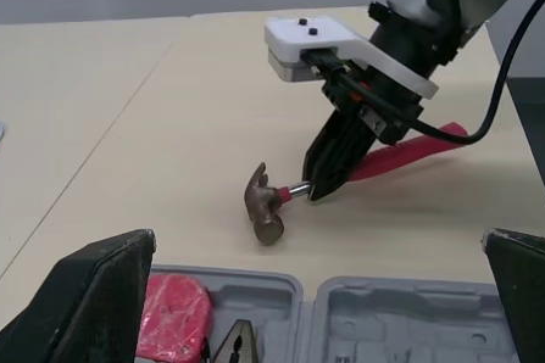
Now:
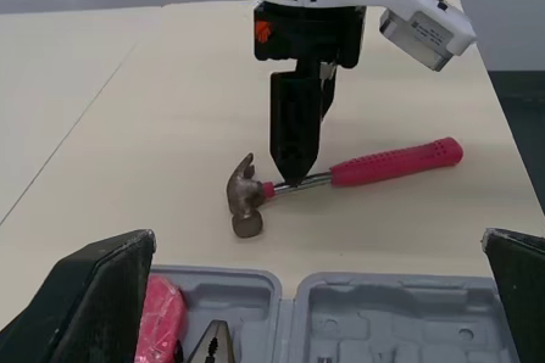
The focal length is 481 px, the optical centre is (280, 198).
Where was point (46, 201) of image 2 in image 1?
[81, 204]
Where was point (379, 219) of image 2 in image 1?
[397, 227]
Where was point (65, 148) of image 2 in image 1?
[97, 153]
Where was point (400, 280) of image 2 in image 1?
[415, 285]
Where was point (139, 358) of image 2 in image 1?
[168, 353]
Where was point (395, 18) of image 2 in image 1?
moved
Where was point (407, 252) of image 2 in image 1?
[424, 259]
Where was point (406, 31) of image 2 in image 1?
moved
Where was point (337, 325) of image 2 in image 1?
[354, 327]
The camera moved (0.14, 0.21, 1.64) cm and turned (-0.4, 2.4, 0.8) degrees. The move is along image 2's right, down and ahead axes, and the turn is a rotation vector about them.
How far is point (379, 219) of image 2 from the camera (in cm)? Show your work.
In image 1: (397, 227)
Lens distortion: small
Without the rotation = (397, 227) rotated by (0.4, -2.4, -0.8) degrees = (376, 222)
Shift in x = 376 − 379 = -3 px, too small to triangulate
Depth by eye ≈ 33.0 cm
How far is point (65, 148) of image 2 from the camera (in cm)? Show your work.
In image 1: (97, 153)
Lens distortion: small
Without the rotation = (97, 153) rotated by (0.4, -2.4, -0.8) degrees = (73, 152)
Shift in x = 73 − 65 = 8 px, too small to triangulate
Depth by eye ≈ 43.1 cm
